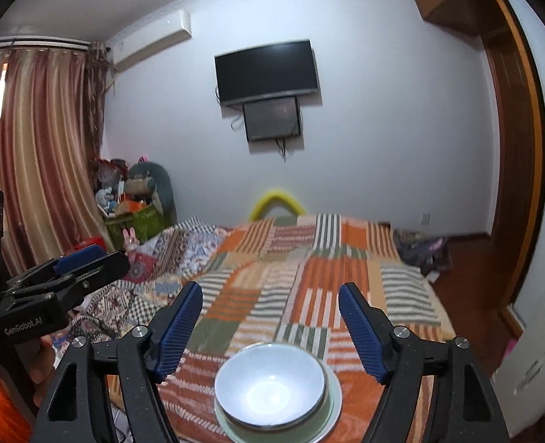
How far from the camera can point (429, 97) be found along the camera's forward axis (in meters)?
1.288

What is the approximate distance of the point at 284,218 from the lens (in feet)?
3.484

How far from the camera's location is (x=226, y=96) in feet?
4.905

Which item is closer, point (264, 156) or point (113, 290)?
point (113, 290)

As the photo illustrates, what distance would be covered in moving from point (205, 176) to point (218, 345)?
160.3cm

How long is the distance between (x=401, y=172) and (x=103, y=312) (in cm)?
205.1

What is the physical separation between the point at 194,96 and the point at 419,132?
1813 mm

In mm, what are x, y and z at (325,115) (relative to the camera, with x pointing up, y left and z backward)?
(773, -386, -1509)

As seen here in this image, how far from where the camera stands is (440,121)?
133.1cm

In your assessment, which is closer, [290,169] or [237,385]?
[237,385]

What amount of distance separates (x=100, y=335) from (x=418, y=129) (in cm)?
223.8

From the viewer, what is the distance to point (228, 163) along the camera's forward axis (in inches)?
68.96

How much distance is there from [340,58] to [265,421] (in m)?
1.916

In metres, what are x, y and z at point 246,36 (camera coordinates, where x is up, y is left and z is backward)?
(1.469, 0.197, -1.357)

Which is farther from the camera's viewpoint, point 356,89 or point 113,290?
point 356,89

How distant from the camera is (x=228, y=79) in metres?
1.445

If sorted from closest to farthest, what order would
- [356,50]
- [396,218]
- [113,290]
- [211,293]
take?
[211,293], [113,290], [356,50], [396,218]

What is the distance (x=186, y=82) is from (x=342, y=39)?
1291mm

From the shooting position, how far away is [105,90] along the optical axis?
1617mm

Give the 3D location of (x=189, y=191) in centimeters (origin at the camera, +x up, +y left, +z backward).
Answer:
(26.0, 71.8, -188.5)

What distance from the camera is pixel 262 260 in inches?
31.58

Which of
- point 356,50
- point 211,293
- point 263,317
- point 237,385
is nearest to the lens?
point 237,385

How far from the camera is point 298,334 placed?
1.309ft
